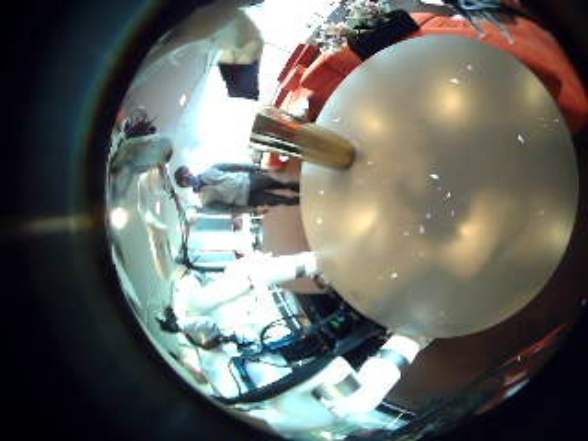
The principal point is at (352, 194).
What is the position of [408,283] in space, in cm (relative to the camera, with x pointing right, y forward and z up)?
(12.3, 25.9, -19.9)

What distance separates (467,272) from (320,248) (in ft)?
1.49

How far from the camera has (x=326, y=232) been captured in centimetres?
46.9

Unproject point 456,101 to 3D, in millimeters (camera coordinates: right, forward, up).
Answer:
(222, 213, 198)

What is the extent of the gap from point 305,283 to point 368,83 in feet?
8.55

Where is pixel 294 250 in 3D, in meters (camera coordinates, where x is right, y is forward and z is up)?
(-1.022, 2.207, -0.995)

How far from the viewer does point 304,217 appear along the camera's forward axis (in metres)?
0.59

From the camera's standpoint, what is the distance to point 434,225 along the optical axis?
0.24 metres

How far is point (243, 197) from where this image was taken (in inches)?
43.36

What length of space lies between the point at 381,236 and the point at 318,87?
1758 mm

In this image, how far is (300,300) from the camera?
0.43 m

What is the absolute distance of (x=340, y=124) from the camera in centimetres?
46.4

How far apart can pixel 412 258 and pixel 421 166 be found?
0.644ft

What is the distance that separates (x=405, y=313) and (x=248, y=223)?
5.03 metres

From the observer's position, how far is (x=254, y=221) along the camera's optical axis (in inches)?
154.80

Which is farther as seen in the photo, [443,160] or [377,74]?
[377,74]

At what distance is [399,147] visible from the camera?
30.7 centimetres

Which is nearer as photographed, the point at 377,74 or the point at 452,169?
the point at 452,169

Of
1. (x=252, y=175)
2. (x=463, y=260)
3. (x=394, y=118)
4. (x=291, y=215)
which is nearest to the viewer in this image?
(x=463, y=260)

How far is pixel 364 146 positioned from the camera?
0.38 m

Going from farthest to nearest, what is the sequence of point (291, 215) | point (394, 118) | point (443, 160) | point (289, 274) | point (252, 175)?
point (291, 215), point (252, 175), point (289, 274), point (394, 118), point (443, 160)

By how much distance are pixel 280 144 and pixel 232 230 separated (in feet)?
15.68

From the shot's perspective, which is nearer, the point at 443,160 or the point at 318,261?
the point at 443,160
